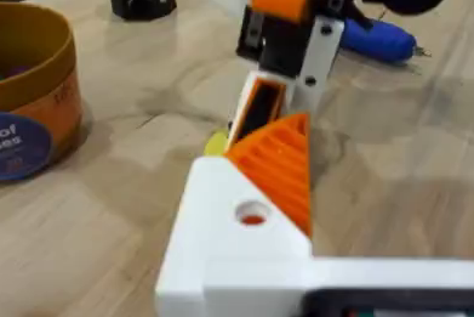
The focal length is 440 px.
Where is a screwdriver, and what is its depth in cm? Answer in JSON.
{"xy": [384, 39], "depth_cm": 55.3}
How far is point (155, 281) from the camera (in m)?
0.302
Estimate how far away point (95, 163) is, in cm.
38.1
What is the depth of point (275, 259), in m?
0.109
